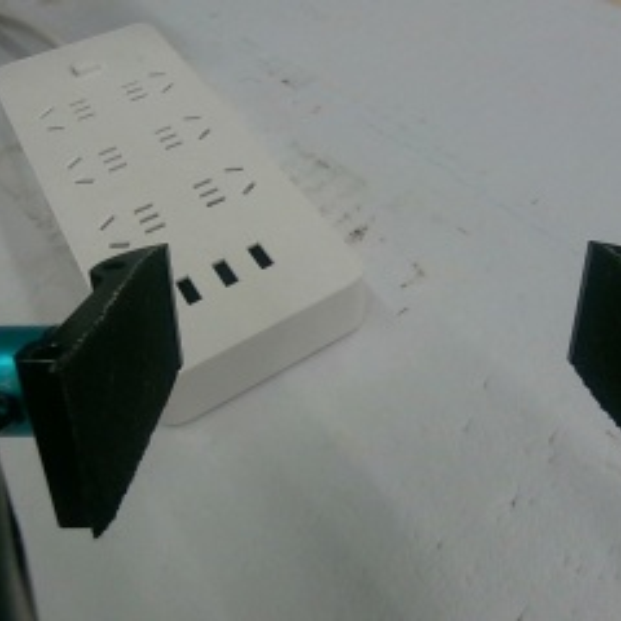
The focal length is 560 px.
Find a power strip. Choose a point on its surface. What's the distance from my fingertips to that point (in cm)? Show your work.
Where the fingertips would meet: at (375, 342), depth ≈ 11.2 cm
Power strip: at (159, 174), depth ≈ 22.8 cm
Forward = object depth - fingertip depth = 22.8 - 11.2 = 11.6 cm
Right of the fingertips ≈ -7.8 cm
Down from the fingertips ≈ -6.1 cm
Distance = √(forward² + right² + down²) = √(11.6² + (-7.8)² + (-6.1)²) = 15.3 cm
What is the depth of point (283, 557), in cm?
16.8
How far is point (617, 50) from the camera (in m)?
0.33
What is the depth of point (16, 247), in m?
0.25
